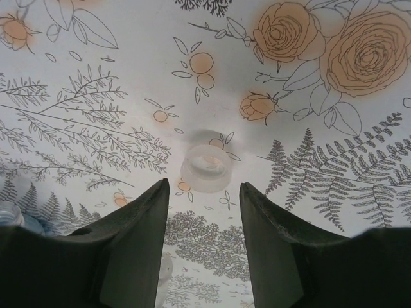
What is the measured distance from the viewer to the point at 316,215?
0.186 m

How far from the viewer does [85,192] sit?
20.9 centimetres

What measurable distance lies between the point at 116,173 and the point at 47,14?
4.23 inches

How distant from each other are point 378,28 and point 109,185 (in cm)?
19.5

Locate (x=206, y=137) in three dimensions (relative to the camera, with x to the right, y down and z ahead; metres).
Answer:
(0.000, -0.010, 0.160)

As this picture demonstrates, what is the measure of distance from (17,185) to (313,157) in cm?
24.0

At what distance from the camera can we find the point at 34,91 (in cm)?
15.8

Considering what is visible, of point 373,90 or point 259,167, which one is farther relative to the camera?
point 259,167

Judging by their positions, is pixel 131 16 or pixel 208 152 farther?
pixel 208 152

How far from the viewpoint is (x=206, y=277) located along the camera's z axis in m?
0.262

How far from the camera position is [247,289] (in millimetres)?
263

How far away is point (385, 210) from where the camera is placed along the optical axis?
173 millimetres

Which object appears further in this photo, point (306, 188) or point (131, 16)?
point (306, 188)

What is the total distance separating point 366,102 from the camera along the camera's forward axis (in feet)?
0.432

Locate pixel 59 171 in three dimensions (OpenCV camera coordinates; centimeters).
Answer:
(-11.7, 1.5, 19.9)

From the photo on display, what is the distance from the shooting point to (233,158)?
166mm

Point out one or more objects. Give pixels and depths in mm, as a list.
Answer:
- small white cap (205, 168): 174 mm

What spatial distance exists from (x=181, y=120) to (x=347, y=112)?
94 mm
